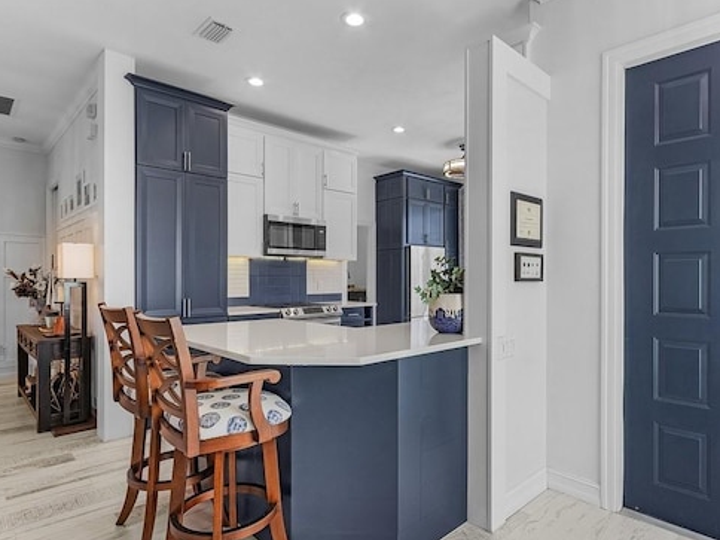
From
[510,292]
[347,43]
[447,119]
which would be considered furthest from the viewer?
[447,119]

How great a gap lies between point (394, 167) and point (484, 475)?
5668 mm

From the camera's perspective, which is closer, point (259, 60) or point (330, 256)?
point (259, 60)

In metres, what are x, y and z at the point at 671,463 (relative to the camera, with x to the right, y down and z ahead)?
(1.55, 0.96, 2.20)

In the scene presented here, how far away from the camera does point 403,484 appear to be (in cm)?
199

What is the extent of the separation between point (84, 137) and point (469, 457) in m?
4.35

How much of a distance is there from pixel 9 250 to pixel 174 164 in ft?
11.7

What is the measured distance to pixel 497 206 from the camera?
7.46 ft

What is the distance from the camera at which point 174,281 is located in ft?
13.6

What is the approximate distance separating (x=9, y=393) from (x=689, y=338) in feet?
20.6

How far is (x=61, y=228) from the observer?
5352mm

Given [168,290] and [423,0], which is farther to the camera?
[168,290]

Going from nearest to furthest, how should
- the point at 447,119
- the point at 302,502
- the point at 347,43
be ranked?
the point at 302,502
the point at 347,43
the point at 447,119

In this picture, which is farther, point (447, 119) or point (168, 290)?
point (447, 119)

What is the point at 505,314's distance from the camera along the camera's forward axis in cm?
234

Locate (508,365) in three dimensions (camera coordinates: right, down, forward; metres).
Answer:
(0.77, 0.49, 2.38)

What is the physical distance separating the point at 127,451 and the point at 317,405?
222 cm

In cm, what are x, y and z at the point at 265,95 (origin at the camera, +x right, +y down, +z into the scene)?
(-88, -165, 464)

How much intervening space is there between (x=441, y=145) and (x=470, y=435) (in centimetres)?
447

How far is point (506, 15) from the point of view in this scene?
3.06 metres

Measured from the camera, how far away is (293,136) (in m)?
5.43

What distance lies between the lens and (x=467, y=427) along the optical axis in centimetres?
231

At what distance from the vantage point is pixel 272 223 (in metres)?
5.21
